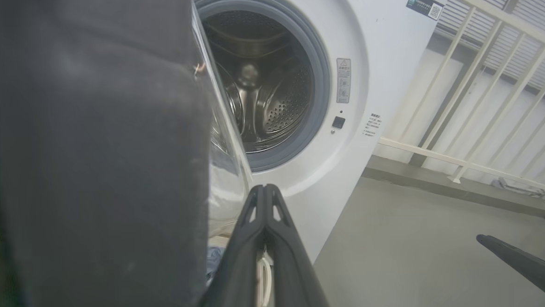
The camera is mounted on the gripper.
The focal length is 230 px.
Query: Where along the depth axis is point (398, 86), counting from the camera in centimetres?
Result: 36.7 cm
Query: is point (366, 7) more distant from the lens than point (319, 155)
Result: No
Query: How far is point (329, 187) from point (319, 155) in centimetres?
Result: 7.2 cm
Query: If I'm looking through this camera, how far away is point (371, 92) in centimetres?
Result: 37.8 cm
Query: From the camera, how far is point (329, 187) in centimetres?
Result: 47.8 cm
